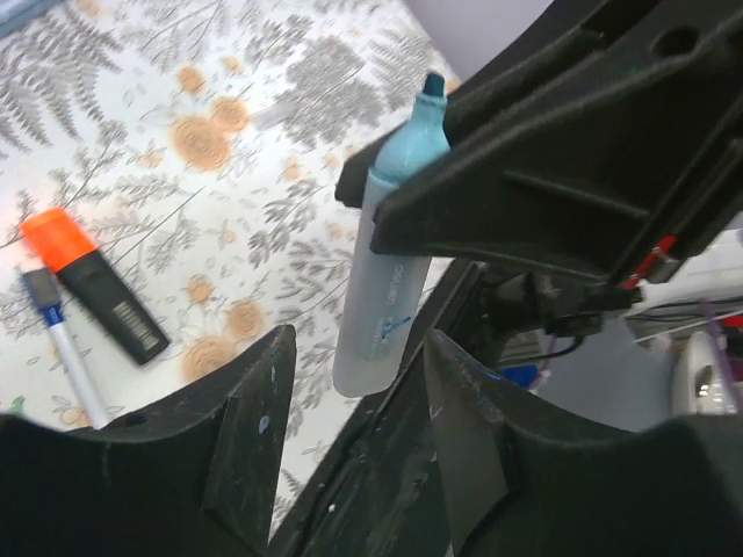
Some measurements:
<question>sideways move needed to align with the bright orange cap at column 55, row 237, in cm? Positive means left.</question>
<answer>17.7</answer>
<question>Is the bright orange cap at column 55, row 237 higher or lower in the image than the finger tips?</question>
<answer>higher</answer>
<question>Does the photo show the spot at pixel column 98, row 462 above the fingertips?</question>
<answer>no</answer>
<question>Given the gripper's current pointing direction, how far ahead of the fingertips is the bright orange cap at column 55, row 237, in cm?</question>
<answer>10.4</answer>
